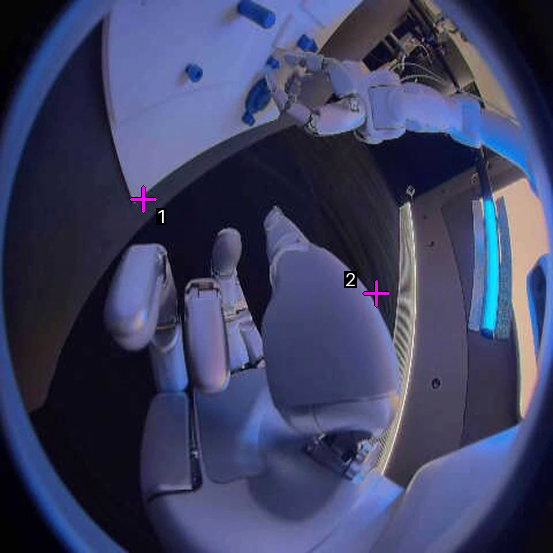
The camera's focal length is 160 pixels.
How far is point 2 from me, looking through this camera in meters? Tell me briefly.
Point 2 sits 1.2 m from the camera.

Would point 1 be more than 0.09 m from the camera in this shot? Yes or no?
yes

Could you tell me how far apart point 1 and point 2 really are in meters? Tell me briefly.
The distance separating point 1 and point 2 is roughly 1.6 m.

